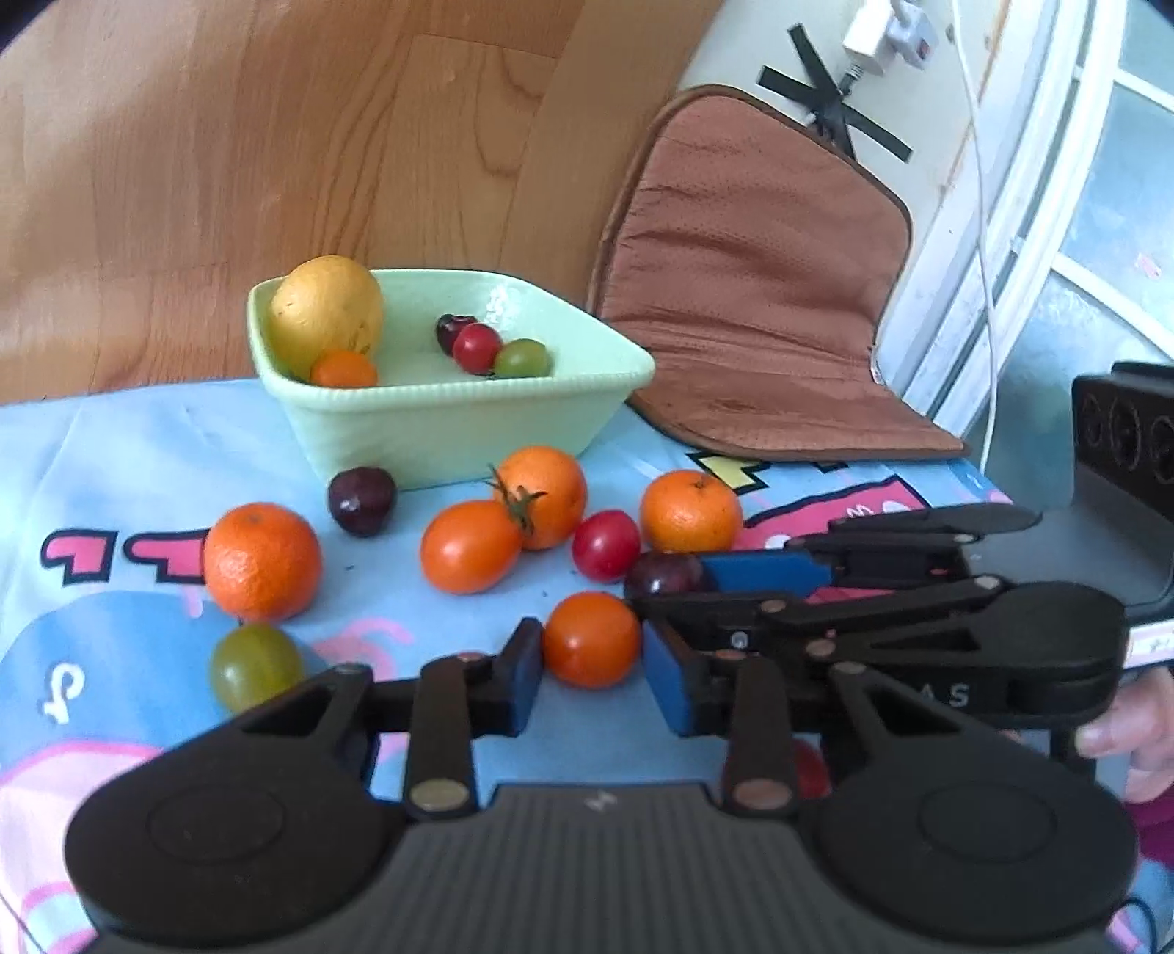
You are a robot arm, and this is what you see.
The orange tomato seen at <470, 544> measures 3.2 centimeters across.
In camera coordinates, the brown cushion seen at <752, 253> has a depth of 39.1 centimeters.
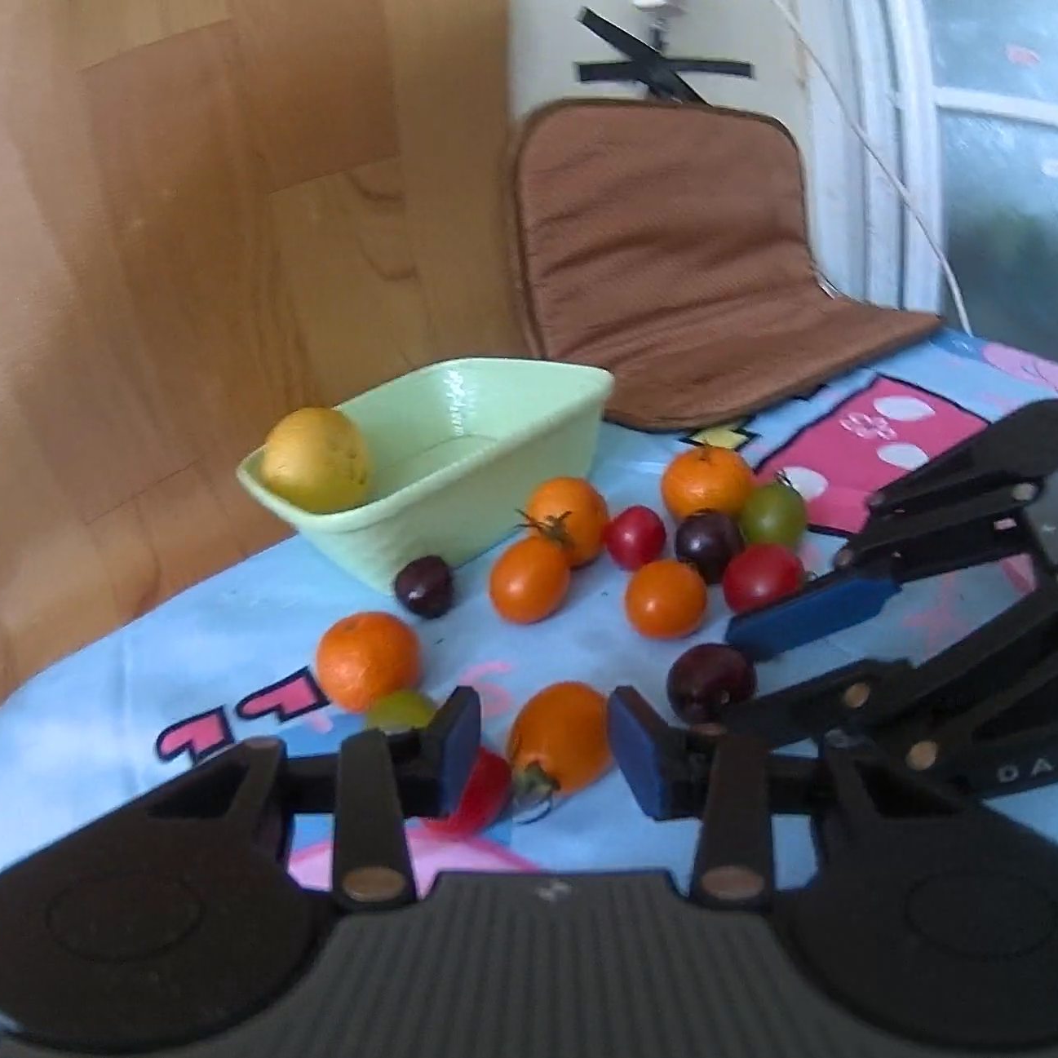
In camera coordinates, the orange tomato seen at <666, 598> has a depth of 20.1 centimeters.
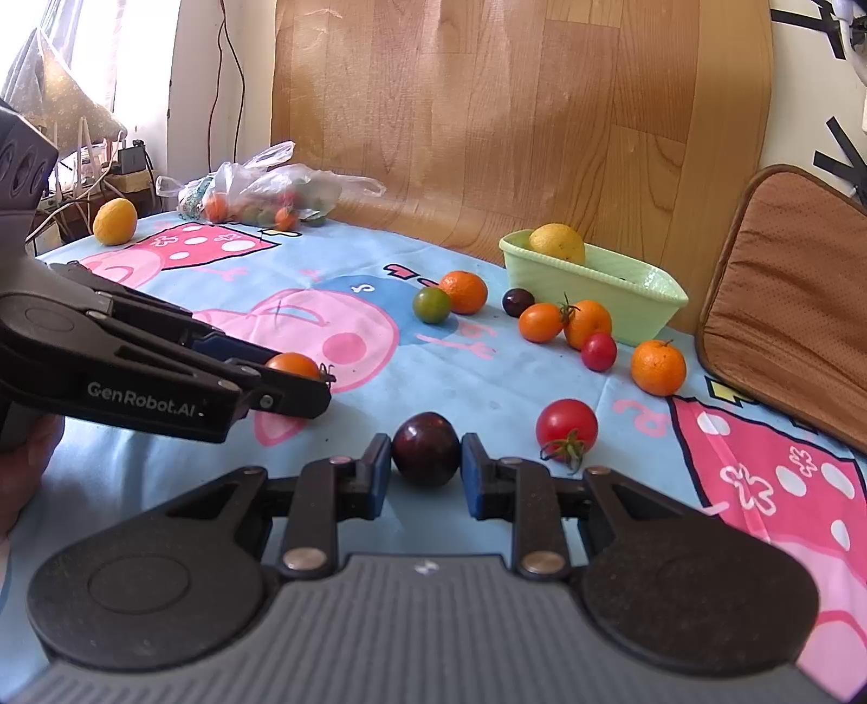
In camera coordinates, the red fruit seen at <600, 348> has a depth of 24.9 centimeters.
